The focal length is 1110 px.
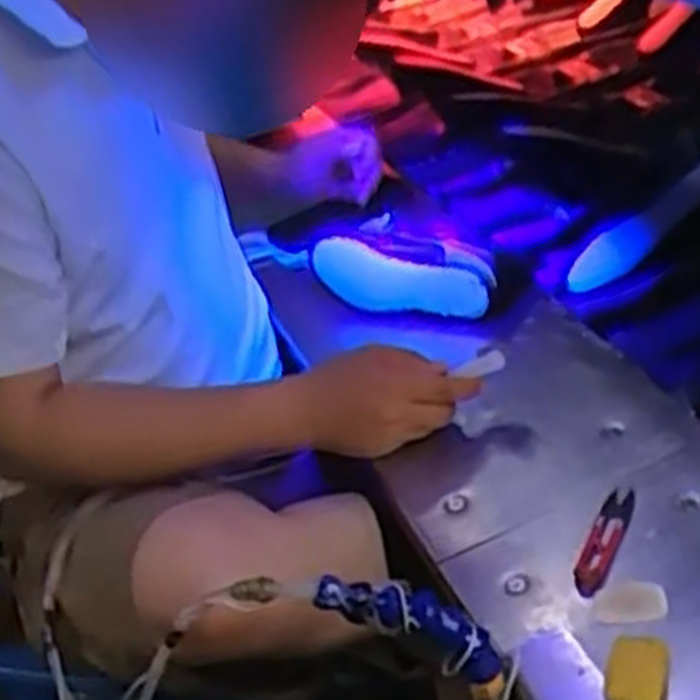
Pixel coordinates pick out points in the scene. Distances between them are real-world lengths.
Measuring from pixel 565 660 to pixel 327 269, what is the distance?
0.58 meters

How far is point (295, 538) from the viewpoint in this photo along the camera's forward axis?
856 mm

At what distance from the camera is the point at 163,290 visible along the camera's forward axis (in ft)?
3.34

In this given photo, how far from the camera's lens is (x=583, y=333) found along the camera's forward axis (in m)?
1.00

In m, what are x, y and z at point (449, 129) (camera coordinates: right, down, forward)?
(0.142, -0.311, 1.582)

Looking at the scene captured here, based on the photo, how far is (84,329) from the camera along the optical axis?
100.5 cm

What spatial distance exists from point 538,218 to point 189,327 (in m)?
0.51

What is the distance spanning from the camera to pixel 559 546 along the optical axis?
77.1 centimetres

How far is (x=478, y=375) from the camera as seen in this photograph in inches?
35.80

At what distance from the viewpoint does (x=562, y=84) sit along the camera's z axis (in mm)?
1749

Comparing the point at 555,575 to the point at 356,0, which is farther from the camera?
the point at 356,0

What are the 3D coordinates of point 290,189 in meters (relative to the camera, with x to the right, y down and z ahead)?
(-0.067, -0.184, 1.289)

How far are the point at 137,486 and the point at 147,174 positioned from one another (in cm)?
27.3

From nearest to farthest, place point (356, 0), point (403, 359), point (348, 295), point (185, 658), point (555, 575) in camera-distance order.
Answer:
1. point (555, 575)
2. point (185, 658)
3. point (403, 359)
4. point (348, 295)
5. point (356, 0)

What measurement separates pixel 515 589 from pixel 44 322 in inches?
16.83

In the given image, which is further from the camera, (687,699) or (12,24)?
(12,24)

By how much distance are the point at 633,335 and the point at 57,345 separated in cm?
52.7

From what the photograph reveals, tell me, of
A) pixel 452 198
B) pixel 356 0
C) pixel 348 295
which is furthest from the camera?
pixel 356 0

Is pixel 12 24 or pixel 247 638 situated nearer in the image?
pixel 247 638

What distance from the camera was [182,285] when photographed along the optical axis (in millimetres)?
1027

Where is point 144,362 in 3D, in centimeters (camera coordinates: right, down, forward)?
(-18.6, 1.2, 101.9)

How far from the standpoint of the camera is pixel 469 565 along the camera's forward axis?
2.602 feet

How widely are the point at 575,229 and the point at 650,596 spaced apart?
1.952 feet
